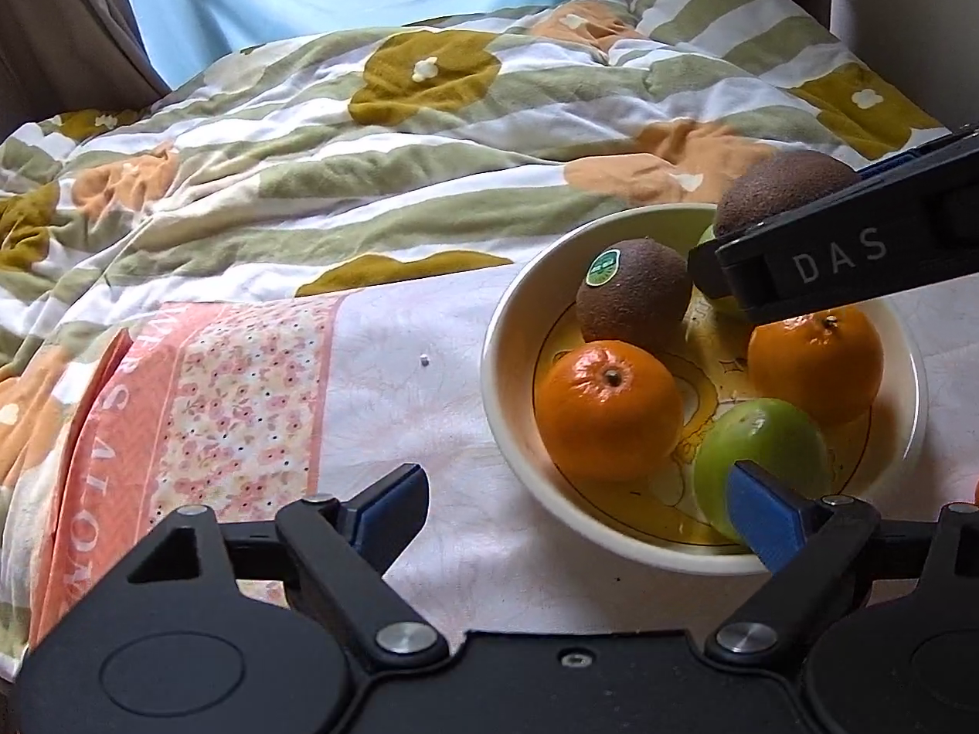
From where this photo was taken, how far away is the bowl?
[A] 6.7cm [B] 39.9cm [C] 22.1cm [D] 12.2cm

C

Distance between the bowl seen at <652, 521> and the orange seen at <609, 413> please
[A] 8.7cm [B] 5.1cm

B

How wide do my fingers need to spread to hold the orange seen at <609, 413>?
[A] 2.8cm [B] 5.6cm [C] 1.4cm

B

